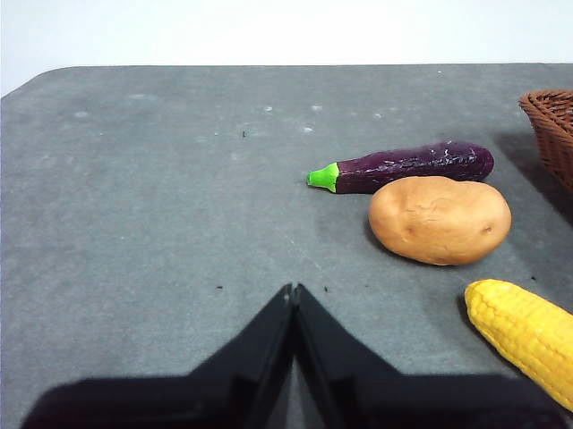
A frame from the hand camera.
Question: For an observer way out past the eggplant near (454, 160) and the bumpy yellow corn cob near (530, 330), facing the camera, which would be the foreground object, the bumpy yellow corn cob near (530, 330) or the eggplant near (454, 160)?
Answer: The eggplant

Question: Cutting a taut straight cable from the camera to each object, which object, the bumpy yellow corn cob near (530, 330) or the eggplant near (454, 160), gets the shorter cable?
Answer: The bumpy yellow corn cob

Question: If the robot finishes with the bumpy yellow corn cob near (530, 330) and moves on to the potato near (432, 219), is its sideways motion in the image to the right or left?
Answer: Left

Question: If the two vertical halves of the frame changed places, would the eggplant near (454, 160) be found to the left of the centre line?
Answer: Yes

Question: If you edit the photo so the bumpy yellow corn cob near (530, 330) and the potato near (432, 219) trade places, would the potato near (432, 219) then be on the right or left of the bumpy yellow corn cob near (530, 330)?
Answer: Right

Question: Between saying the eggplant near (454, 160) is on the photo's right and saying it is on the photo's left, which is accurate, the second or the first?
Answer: The first

